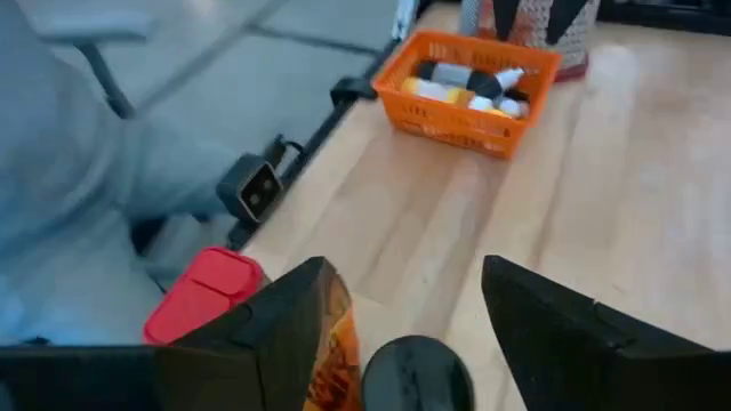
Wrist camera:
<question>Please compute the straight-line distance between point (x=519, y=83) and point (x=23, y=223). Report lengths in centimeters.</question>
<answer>About 74.2 centimeters</answer>
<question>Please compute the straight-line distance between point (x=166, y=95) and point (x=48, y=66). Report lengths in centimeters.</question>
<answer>About 154.6 centimeters</answer>
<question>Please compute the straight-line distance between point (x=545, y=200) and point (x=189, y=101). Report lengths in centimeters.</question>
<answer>About 203.3 centimeters</answer>
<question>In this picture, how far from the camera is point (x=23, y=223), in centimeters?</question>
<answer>About 57.8 centimeters</answer>
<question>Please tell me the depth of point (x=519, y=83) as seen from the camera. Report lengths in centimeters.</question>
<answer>About 37.0 centimeters</answer>
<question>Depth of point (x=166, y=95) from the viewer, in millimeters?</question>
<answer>About 1995 millimeters</answer>
